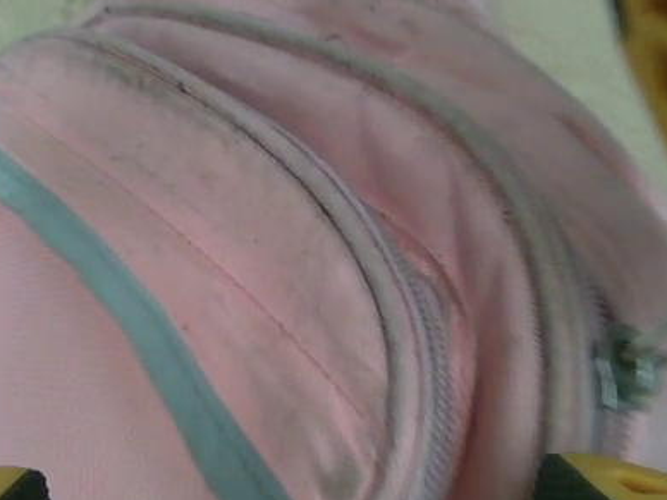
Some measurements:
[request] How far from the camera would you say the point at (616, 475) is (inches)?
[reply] 3.3 in
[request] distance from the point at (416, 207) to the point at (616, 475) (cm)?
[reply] 6.4 cm
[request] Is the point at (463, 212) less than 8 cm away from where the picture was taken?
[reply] nope
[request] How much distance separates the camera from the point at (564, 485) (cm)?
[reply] 8.7 cm
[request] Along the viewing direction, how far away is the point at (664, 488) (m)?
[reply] 0.081 m
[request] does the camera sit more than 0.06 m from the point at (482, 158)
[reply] yep
